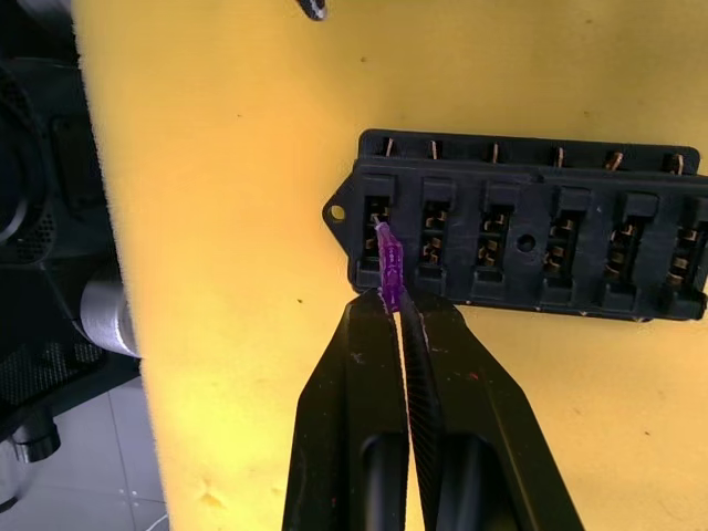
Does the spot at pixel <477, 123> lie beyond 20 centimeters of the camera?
No

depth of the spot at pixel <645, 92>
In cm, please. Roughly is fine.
Its depth is about 11 centimeters.

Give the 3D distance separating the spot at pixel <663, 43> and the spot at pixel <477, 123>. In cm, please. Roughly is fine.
The distance is about 5 centimeters.

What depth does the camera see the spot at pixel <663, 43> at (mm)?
The camera is 105 millimeters from the spot at pixel <663, 43>.

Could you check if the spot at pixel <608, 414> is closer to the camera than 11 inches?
Yes

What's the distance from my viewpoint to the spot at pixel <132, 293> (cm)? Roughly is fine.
Somewhere near 16 centimeters.

